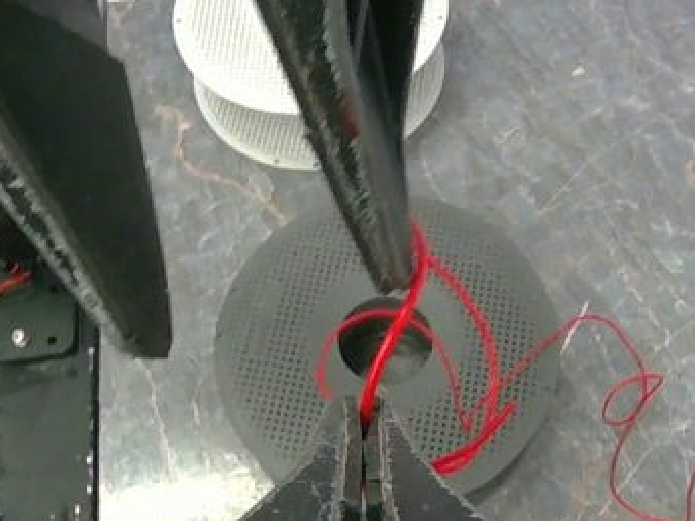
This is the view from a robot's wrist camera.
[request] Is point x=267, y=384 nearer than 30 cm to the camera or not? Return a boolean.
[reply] false
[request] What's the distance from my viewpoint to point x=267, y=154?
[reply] 60.0 cm
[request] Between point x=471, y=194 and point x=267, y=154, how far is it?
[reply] 15.4 cm
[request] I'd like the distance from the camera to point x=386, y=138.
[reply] 12.9 cm
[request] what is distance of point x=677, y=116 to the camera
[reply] 60.0 cm
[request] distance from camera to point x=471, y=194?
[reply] 57.9 cm
